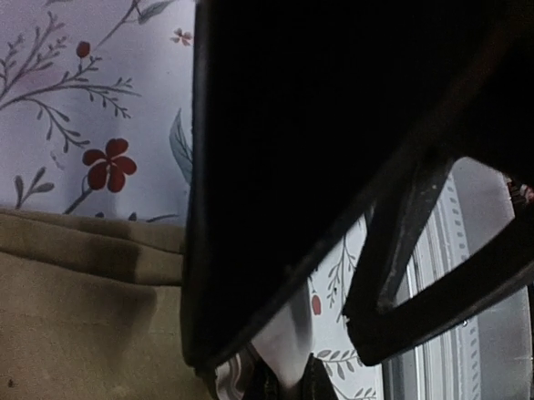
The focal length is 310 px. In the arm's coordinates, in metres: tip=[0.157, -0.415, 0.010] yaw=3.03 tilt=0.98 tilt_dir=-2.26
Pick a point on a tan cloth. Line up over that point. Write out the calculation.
Tan cloth: pixel (92, 364)
Going straight down, the gripper lands at: (268, 366)
Error right in the image ≈ -0.062 m
Error up in the image ≈ 0.002 m
Image right, in the arm's axes = (cos(yaw), sin(yaw)) = (cos(3.03), sin(3.03)) = (-0.994, 0.111)
Image up, in the arm's axes = (-sin(yaw), cos(yaw)) = (-0.111, -0.994)
Move = error right · image right + error up · image up = -0.062 · (-0.994, 0.111) + 0.002 · (-0.111, -0.994) = (0.061, -0.009) m
New position = tip + move = (0.157, -0.415) + (0.061, -0.009) = (0.218, -0.424) m
Distance to move = √(0.061² + (-0.009)²) = 0.062 m
Already lined up (within 0.02 m)? 0.062 ≥ 0.02, so no
